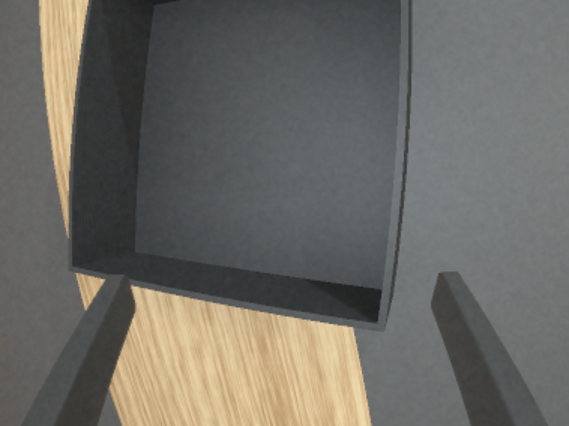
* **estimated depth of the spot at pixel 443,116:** 28 cm.
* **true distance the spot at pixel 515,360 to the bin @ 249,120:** 28 cm.
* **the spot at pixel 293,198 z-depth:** 31 cm.
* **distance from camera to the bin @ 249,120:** 32 cm.
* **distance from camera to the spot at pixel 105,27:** 29 cm.
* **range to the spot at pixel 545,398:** 26 cm.
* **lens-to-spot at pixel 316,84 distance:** 30 cm.
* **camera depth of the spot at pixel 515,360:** 27 cm.
